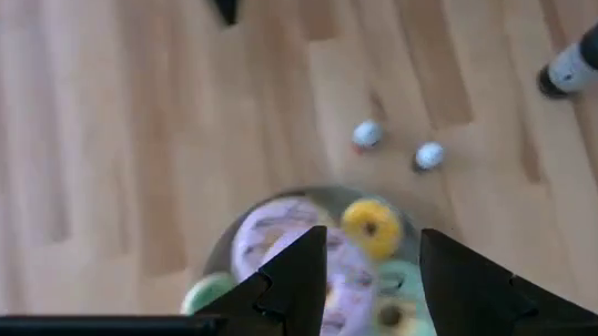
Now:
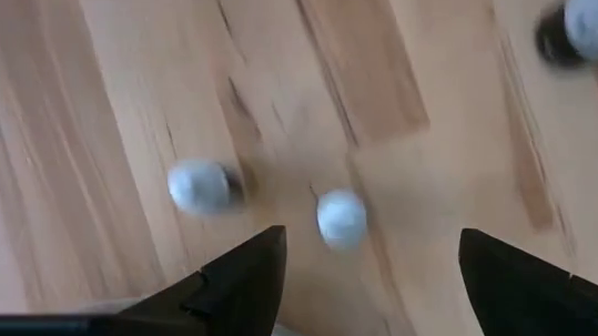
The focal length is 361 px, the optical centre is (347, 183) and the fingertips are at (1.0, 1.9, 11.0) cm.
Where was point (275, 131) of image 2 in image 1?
[396, 118]
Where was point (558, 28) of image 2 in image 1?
[546, 74]
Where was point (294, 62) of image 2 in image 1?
[406, 84]
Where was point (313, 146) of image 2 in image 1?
[413, 127]
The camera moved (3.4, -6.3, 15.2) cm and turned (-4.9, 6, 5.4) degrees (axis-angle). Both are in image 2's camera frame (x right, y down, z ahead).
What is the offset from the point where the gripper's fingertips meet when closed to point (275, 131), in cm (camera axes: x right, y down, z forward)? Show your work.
In image 1: (396, 118)
Lens distortion: small
With the camera's turn undone = (396, 118) rotated by (4.9, -6, -5.4) degrees = (351, 84)
Shift in x = 351 - 275 = 76 px
Pixels from centre = 351 - 347 = 4 px
Depth = (focal length × move right - pixels from centre × move ahead) / shift = (361 × 3.4 - 4 × 15.2) / 76 = (1227.4 - 60.8) / 76 = 1166.6 / 76 = 15.3 cm
Right of the camera = (x - centre x) × depth / focal length = (275 - 347) × 15.3 / 361 = -3.1 cm
Down from the camera = (y - centre y) × depth / focal length = (131 - 183) × 15.3 / 361 = -2.2 cm
From the fingertips = (right, down, depth) - fingertips = (-3.1, -2.2, 15.3) - (1.0, 1.9, 11.0) = (-4.1, -4.1, 4.3) cm
Would the fingertips close on that exact spot? no
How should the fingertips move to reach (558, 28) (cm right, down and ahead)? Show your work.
In image 1: (546, 74)
Lens distortion: small
With the camera's turn undone = (546, 74) rotated by (4.9, -6, -5.4) degrees = (492, 29)
Shift in x = 492 - 558 = -66 px
Pixels from centre = 492 - 347 = 145 px
Depth = (focal length × move right - pixels from centre × move ahead) / shift = (361 × 3.4 - 145 × 15.2) / (-66) = (1227.4 - 2204) / (-66) = -976.6 / (-66) = 14.8 cm
Right of the camera = (x - centre x) × depth / focal length = (558 - 347) × 14.8 / 361 = 8.7 cm
Down from the camera = (y - centre y) × depth / focal length = (28 - 183) × 14.8 / 361 = -6.4 cm
From the fingertips = (right, down, depth) - fingertips = (8.7, -6.4, 14.8) - (1.0, 1.9, 11.0) = (7.7, -8.3, 3.8) cm
Would the fingertips close on that exact spot? no
